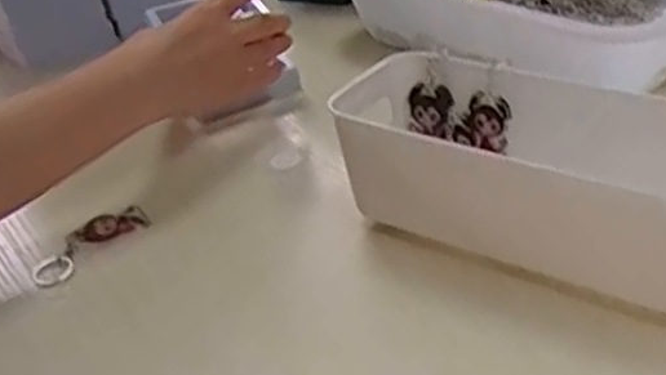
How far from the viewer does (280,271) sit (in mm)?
606

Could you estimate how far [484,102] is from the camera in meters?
0.57

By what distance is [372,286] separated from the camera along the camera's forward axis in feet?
1.88

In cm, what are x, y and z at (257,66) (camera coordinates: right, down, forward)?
(-5.6, -9.0, 68.2)

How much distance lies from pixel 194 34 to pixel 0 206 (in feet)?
0.55

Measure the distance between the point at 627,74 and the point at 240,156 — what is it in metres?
0.28

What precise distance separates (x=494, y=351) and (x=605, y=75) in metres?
0.20

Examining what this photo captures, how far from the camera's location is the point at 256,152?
0.67 metres

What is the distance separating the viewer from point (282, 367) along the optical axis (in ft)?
1.88

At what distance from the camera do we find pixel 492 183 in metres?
0.50

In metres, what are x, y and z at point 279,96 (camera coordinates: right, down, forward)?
(-0.042, -0.072, 0.722)

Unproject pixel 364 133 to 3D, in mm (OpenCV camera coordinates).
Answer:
(19, -32, 533)

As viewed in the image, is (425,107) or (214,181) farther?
(214,181)

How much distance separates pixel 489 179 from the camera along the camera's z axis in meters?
0.50

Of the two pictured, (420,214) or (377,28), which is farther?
(377,28)

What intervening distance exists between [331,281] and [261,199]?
0.268 ft

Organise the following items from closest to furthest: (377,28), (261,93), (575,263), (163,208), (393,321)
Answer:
(575,263), (393,321), (163,208), (261,93), (377,28)

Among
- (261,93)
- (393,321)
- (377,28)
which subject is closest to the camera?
(393,321)

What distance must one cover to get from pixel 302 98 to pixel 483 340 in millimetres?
287

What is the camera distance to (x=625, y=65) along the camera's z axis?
1.952 ft

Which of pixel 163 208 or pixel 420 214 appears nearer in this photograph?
pixel 420 214

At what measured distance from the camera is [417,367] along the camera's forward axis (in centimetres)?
54.0

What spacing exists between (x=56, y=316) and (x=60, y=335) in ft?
0.04
